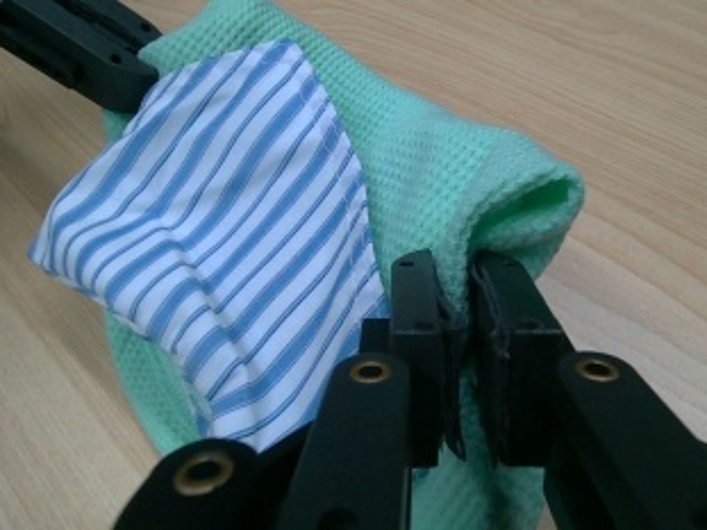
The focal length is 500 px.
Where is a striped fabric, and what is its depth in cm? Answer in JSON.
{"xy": [205, 230], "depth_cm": 13.8}
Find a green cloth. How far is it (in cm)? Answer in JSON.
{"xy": [473, 192], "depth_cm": 10.1}
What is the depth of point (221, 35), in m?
0.145
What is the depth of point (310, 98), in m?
0.139
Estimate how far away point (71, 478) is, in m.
0.145
